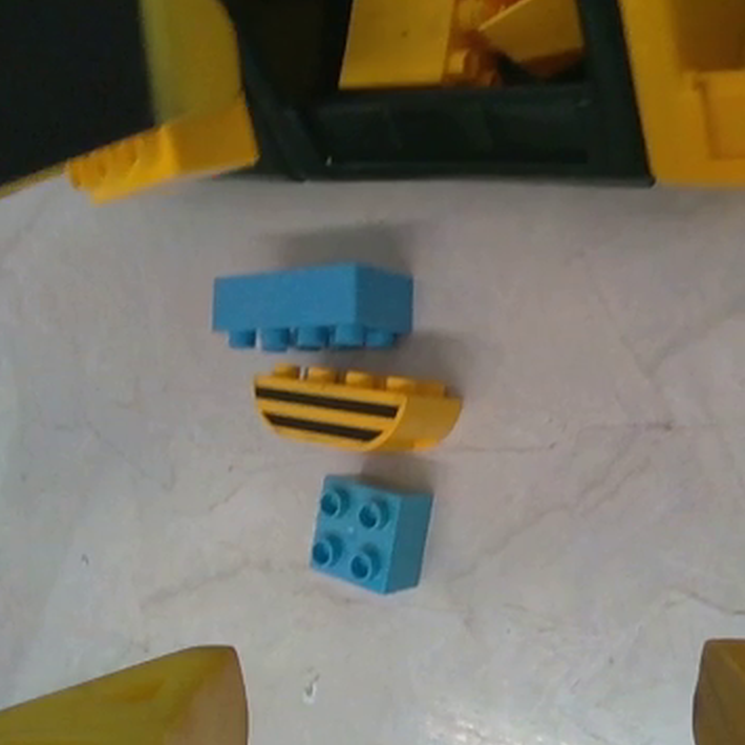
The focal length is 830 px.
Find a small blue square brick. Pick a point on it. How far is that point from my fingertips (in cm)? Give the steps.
Where the fingertips would meet: pixel (467, 689), depth ≈ 9.3 cm
Small blue square brick: pixel (372, 527), depth ≈ 25.7 cm
Ahead = object depth - fingertip depth = 25.7 - 9.3 = 16.4 cm
Right of the fingertips ≈ -2.7 cm
Down from the fingertips ≈ 1.1 cm
Total distance = sqrt(ahead^2 + right^2 + down^2) = sqrt(16.4^2 + (-2.7)^2 + 1.1^2) = 16.7 cm
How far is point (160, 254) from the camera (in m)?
0.352
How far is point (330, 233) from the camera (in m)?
0.303
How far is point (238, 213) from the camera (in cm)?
32.8
